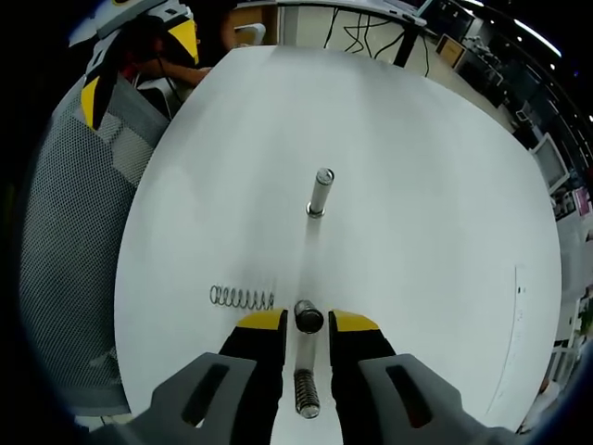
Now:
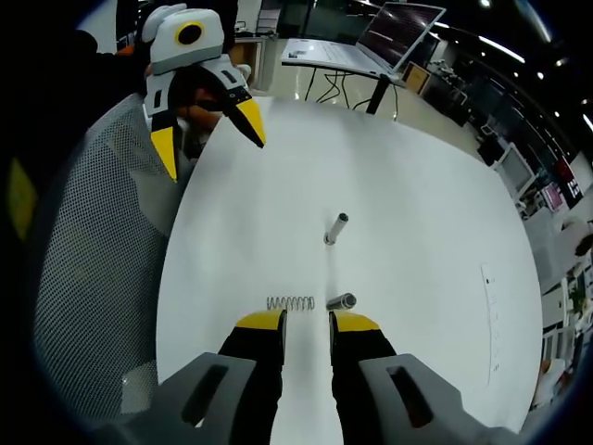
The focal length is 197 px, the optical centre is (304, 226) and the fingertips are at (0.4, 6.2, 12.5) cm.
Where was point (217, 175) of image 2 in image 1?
[192, 135]
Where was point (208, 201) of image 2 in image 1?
[178, 166]
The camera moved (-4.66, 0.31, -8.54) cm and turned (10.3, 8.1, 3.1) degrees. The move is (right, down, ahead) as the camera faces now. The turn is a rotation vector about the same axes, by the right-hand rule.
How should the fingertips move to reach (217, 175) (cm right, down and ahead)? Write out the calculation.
Same point in image 1: (192, 135)
Lens distortion: too large to triangulate
Estimated depth ≈ 28.3 cm
Right of the camera ≈ -13.8 cm
Down from the camera ≈ -8.1 cm
Offset = (right, down, depth) - fingertips = (-13.8, -8.1, 28.3) - (0.4, 6.2, 12.5) = (-14.2, -14.3, 15.8) cm
If I closed now, would that point be between the fingertips? no
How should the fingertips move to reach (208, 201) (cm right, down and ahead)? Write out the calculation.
Same point in image 1: (178, 166)
Lens distortion: too large to triangulate
Estimated depth ≈ 25.8 cm
Right of the camera ≈ -13.7 cm
Down from the camera ≈ -3.6 cm
Offset = (right, down, depth) - fingertips = (-13.7, -3.6, 25.8) - (0.4, 6.2, 12.5) = (-14.1, -9.8, 13.3) cm
If I closed now, would that point be between the fingertips? no
